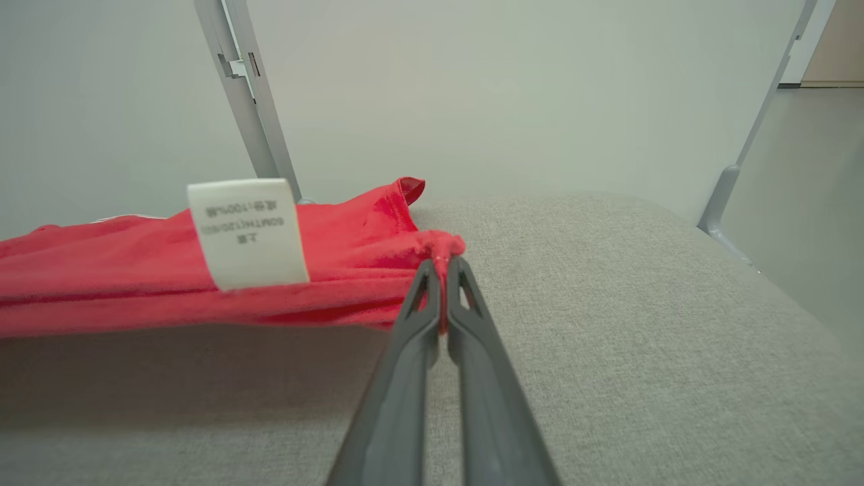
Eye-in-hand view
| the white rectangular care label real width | 2.7 cm. |
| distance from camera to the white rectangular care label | 9.3 cm. |
